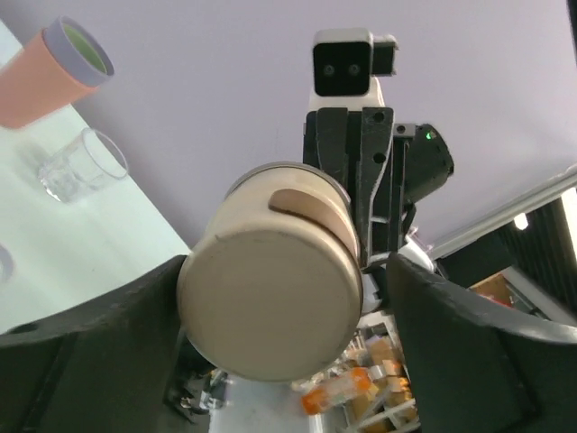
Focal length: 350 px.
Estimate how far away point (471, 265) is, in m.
1.019
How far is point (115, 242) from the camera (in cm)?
56.8
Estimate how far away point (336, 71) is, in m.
0.254
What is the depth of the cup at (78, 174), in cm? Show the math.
Physical span ≈ 11.3 cm
Edges: (52, 196), (114, 145)
Span in the image = √((114 − 52)² + (196 − 145)²) = 80 px
Distance from the camera = focal length × physical span / span in the image = 350 × 11.3 / 80 = 49.4 cm
